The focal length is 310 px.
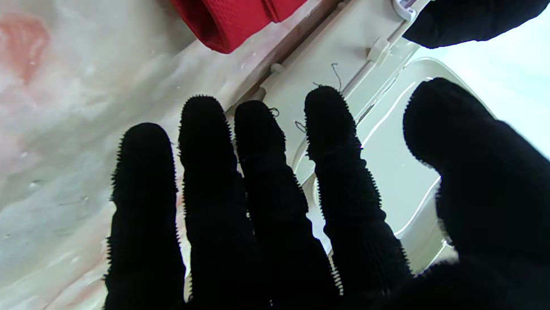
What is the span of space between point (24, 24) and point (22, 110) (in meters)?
0.034

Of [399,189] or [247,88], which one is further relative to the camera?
[399,189]

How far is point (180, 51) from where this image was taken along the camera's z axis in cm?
15.6

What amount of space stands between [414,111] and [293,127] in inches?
5.34

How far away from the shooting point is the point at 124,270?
0.301 feet

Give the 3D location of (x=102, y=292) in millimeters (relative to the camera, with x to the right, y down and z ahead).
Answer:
(-162, 128, 305)

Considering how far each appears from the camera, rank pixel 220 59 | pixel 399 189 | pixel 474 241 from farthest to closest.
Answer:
pixel 399 189 > pixel 220 59 > pixel 474 241

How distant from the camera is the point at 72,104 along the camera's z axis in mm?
129

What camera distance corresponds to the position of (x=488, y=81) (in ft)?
1.900

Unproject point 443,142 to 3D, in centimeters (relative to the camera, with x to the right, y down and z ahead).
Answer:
(4.0, -0.3, 7.1)

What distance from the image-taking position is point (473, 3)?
0.194m

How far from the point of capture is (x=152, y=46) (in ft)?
0.458

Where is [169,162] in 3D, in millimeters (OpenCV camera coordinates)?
(-36, 3, 109)

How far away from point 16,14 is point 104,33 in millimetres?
29

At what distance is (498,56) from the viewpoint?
1.939 ft

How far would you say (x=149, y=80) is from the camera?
6.05 inches

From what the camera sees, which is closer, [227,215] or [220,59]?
[227,215]

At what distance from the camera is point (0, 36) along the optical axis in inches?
3.63

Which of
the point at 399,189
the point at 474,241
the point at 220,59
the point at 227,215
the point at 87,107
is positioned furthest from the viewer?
the point at 399,189

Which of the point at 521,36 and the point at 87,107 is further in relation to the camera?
the point at 521,36

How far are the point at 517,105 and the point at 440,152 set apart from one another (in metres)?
0.661

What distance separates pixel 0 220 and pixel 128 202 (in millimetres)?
85
